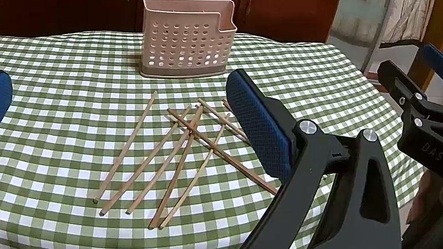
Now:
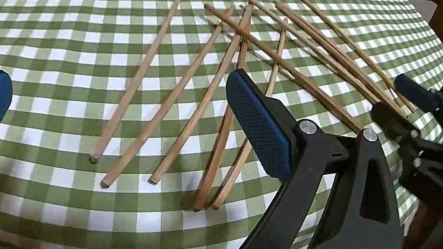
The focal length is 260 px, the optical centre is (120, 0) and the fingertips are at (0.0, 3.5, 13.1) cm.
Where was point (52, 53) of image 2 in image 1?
[67, 140]
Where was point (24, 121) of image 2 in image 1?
[53, 180]
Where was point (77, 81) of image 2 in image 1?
[84, 158]
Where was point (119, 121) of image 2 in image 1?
[109, 181]
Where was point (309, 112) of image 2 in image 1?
[232, 178]
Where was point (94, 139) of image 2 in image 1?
[95, 190]
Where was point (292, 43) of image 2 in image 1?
[230, 132]
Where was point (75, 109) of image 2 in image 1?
[84, 174]
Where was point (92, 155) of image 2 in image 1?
[94, 199]
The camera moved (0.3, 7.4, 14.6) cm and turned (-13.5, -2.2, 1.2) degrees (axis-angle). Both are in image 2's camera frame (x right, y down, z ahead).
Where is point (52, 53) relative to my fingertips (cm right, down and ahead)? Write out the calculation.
Match in image 1: (67, 140)
Lens distortion: too large to triangulate
Depth: about 23.9 cm
Right of the camera: about -6.5 cm
Down from the camera: about 5.1 cm
From the fingertips = (right, down, depth) - fingertips = (-6.5, 5.1, 23.9) - (0.0, 3.5, 13.1) = (-6.5, 1.6, 10.8) cm
Between the fingers? no
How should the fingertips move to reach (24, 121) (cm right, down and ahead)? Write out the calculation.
Match in image 1: (53, 180)
Lens distortion: too large to triangulate
Depth: about 17.7 cm
Right of the camera: about -7.4 cm
Down from the camera: about 9.4 cm
From the fingertips = (right, down, depth) - fingertips = (-7.4, 9.4, 17.7) - (0.0, 3.5, 13.1) = (-7.4, 5.9, 4.6) cm
Between the fingers? no
